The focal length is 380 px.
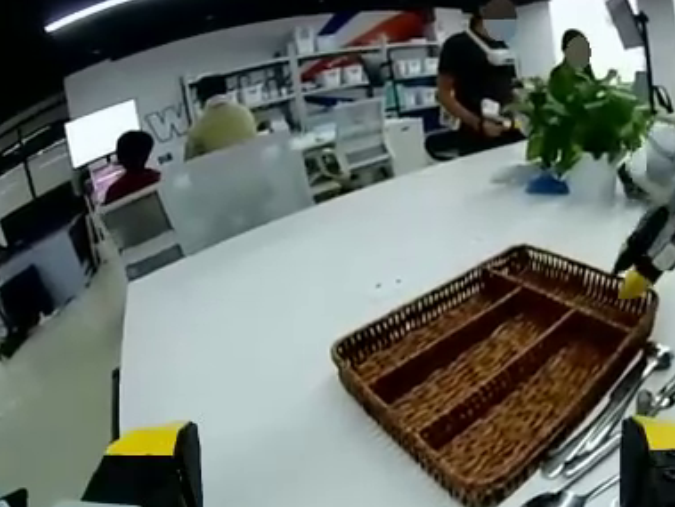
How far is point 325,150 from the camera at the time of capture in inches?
118.50

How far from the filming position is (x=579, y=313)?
0.371 meters

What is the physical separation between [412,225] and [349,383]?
20.49 inches

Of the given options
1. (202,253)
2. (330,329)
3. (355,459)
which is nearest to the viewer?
(355,459)

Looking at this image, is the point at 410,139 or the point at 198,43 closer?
the point at 410,139

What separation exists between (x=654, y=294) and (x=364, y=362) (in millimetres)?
384

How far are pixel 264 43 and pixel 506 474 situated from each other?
5135mm

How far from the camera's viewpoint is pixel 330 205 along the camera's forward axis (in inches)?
44.52

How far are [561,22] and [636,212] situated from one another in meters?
5.555

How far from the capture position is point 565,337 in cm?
37.4

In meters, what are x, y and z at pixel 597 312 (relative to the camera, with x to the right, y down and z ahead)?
(0.343, 0.078, 0.410)

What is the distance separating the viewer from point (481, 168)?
1.213 metres

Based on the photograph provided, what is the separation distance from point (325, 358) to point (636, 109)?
0.788 m

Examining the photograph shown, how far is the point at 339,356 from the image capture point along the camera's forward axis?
41.3 cm

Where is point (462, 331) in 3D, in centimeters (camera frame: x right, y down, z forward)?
(14.5, 9.2, 41.8)

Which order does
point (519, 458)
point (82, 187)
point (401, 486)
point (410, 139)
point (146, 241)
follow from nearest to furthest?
point (519, 458) < point (401, 486) < point (146, 241) < point (410, 139) < point (82, 187)

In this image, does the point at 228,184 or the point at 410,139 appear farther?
the point at 410,139

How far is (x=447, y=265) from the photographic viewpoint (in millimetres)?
639

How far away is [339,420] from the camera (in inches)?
15.03

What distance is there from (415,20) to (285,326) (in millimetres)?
5777

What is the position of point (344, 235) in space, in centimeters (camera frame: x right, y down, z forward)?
(1.7, -4.1, 88.0)

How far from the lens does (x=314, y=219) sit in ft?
3.400

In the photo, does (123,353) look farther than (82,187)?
No
